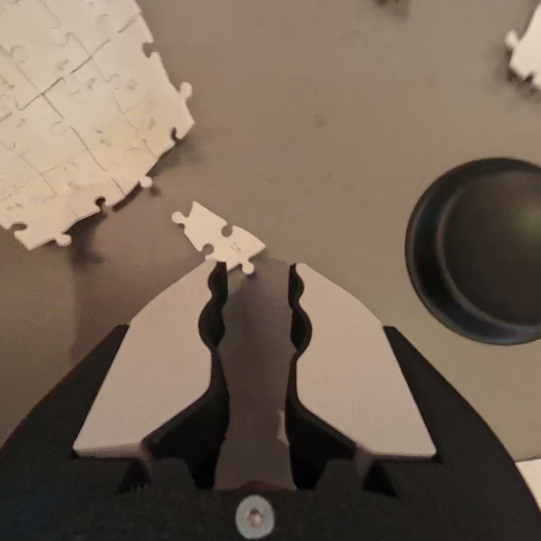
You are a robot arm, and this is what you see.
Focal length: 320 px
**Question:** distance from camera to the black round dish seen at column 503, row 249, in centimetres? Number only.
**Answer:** 15.1

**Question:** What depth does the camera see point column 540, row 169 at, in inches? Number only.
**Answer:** 6.2

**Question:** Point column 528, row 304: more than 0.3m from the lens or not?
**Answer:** no

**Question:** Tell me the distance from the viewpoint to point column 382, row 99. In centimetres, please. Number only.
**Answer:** 17.1

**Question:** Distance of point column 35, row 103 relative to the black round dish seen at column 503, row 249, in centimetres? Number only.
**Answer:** 21.3

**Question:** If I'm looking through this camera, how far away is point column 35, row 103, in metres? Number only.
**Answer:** 0.138

